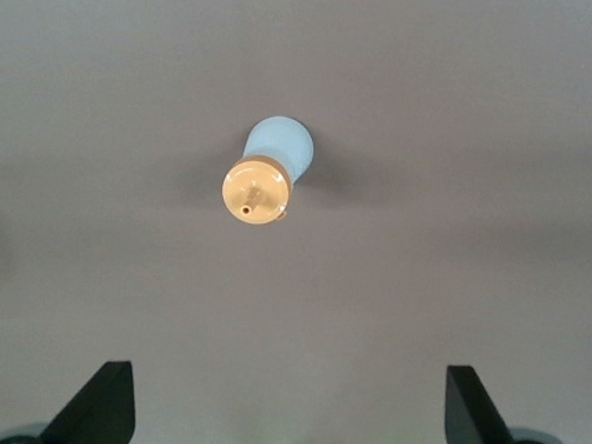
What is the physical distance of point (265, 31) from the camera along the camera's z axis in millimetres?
528

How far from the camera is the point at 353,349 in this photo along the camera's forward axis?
65.2 cm

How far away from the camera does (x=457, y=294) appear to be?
611 millimetres

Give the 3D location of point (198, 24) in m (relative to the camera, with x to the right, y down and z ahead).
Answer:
(-0.099, -0.201, 0.533)

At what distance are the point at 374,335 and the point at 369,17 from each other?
36.2cm

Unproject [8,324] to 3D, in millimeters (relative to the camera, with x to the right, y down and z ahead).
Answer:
(-353, 126, 688)

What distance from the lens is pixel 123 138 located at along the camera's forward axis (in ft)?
1.921

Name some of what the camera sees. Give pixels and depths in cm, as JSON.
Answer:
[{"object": "sauce bottle", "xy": [264, 175], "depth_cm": 41.6}]

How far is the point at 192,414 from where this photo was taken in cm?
71.0

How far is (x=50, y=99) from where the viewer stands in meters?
0.578

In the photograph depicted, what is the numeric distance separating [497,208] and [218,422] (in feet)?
1.446

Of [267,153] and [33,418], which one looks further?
[33,418]

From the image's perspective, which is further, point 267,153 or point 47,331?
point 47,331

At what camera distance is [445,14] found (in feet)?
1.651

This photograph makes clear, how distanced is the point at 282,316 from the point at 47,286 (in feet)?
0.930

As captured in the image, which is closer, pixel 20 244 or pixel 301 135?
pixel 301 135

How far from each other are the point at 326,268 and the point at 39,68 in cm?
37.7

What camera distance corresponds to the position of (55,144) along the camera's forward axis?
1.955 feet
